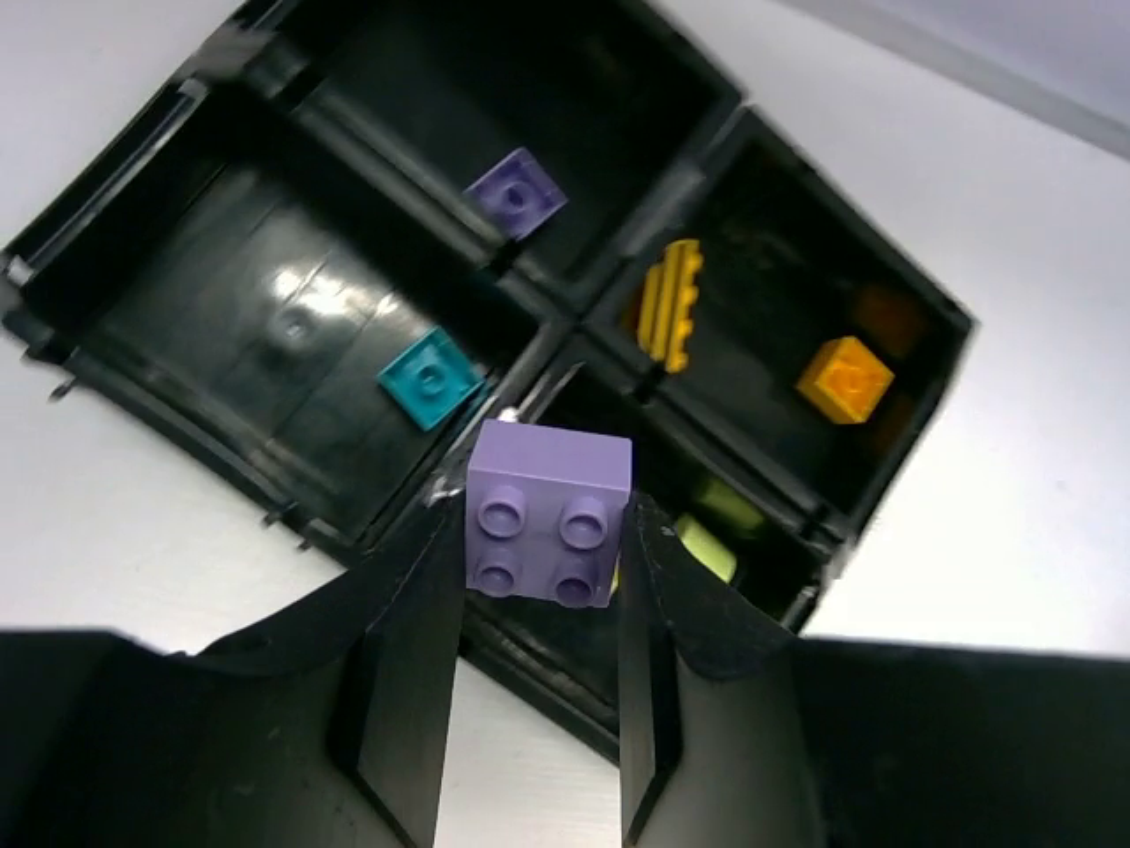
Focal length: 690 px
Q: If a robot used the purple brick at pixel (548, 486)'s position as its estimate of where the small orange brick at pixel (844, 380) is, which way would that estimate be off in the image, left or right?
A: Left
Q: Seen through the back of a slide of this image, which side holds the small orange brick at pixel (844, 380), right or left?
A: Left
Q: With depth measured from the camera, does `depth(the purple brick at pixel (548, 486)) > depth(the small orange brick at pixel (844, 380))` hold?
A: No
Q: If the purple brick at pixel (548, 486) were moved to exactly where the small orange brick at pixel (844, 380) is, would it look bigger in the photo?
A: No
